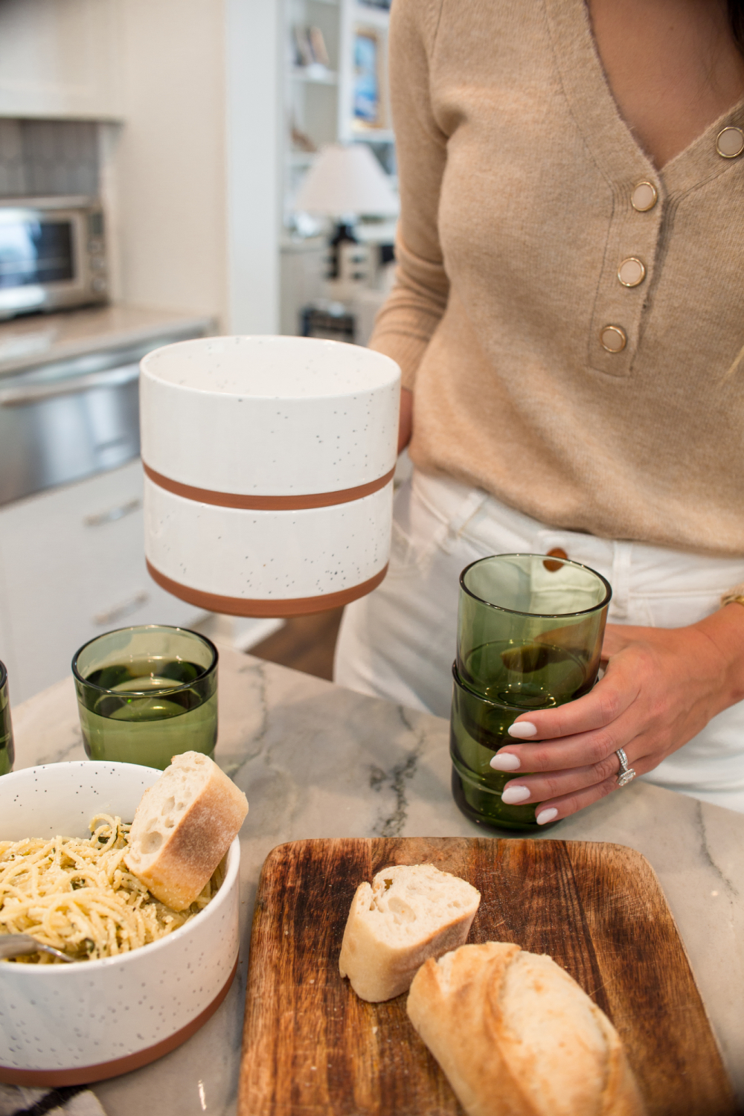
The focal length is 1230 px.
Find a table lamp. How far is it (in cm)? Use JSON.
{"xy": [346, 196], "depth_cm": 362.5}
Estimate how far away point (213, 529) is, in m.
0.800
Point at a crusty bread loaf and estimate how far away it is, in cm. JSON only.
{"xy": [184, 828], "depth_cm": 72.5}
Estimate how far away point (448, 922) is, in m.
0.746
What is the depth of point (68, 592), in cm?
211.2
